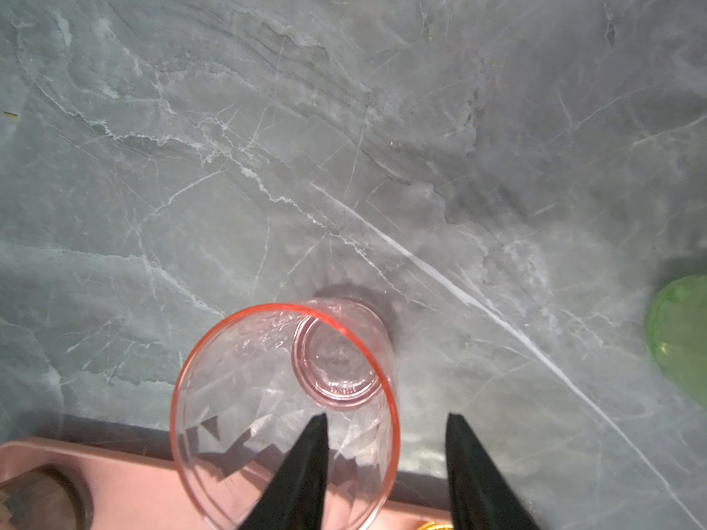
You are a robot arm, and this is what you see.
What's the z-distance of point (x=56, y=11) from the camera? Reply in plain English.
Answer:
Point (x=56, y=11) sits about 23.9 cm away.
is point (x=695, y=294) more distant from the lens than point (x=13, y=443)
(Y/N)
Answer:
N
Estimate the distance from the camera to point (x=25, y=408). Reply in plain English.
Answer:
Somewhere near 25.2 cm.
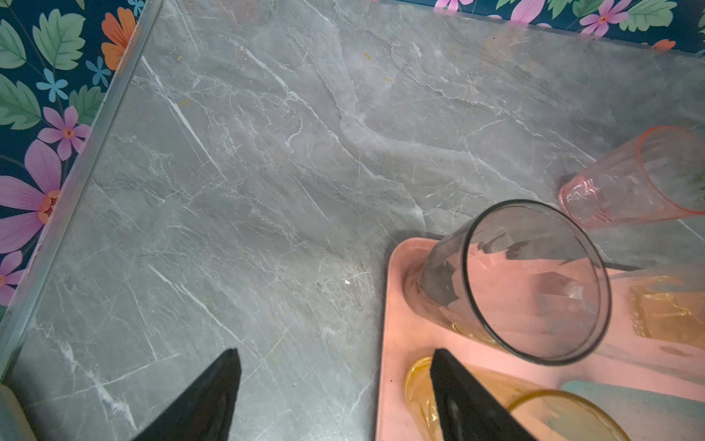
What's the z-distance of point (x=140, y=48) from the camera? Reply in plain English.
Answer:
Point (x=140, y=48) sits about 33.0 cm away.
is point (x=340, y=355) more distant from the lens than point (x=251, y=181)
(Y/N)
Answer:
N
Estimate the distance from the camera to point (x=227, y=312). Reply in plain English.
Answer:
Somewhere near 25.1 cm.
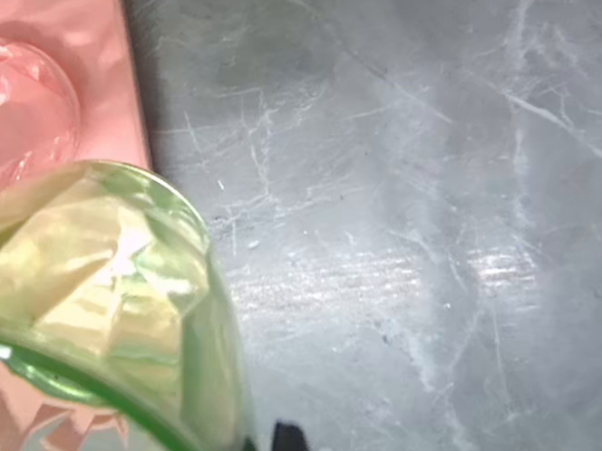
What's the z-distance of point (x=274, y=239) from the camera? Reply in plain English.
Answer:
Point (x=274, y=239) sits about 25.2 cm away.
Estimate the distance from the camera to point (x=269, y=306). Reply in plain English.
Answer:
Somewhere near 26.1 cm.
